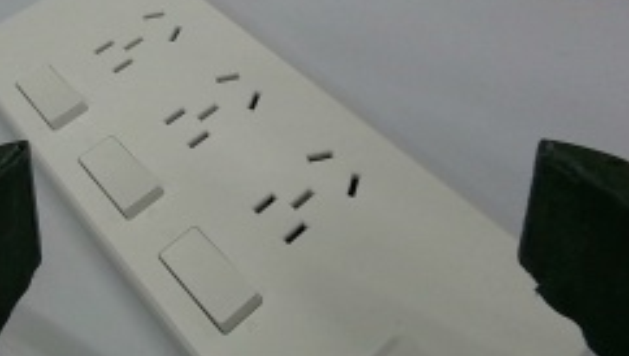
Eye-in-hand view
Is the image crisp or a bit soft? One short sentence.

The image is a bit soft and low-res.

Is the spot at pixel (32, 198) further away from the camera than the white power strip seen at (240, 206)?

No.

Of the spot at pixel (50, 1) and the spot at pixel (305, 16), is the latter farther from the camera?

Yes.

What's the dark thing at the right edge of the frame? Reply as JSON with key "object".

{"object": "gripper finger"}

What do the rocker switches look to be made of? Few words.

White or off-white plastic

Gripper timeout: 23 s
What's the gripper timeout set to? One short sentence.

The gripper timeout is set to 23 s.

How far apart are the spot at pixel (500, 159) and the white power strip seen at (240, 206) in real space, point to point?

10cm.

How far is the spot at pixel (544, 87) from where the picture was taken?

23cm.

